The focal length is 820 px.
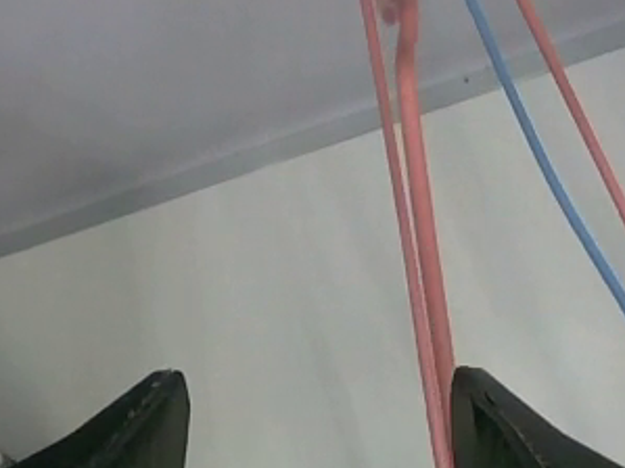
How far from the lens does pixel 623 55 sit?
64.3cm

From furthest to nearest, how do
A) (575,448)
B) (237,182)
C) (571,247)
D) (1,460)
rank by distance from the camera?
(237,182) > (571,247) > (1,460) > (575,448)

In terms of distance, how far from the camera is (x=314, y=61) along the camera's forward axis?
2.011 feet

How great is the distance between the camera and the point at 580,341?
538mm

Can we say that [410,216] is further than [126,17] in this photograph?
Yes

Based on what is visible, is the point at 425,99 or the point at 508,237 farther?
the point at 425,99

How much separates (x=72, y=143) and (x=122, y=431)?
532 millimetres

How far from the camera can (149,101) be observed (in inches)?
23.49

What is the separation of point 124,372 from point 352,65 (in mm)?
285

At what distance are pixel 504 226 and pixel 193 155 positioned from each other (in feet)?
0.821

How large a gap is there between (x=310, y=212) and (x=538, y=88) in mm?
203

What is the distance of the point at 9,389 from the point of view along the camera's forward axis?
0.592 meters

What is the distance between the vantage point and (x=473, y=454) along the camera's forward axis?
0.426ft

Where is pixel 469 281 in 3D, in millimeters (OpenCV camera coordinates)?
(110, 33, 572)

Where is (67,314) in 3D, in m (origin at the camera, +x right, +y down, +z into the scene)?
(-0.185, 0.061, 0.615)

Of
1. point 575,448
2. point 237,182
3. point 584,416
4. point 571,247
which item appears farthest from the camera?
point 237,182

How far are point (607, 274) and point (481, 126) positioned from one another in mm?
153

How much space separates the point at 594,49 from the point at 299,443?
387 millimetres

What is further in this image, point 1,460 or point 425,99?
point 425,99

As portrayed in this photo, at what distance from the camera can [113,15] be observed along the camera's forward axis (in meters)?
0.526

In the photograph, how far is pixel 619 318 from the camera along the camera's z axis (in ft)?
1.774

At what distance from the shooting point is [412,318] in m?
0.565

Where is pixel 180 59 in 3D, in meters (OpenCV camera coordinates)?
(-0.091, -0.120, 0.573)
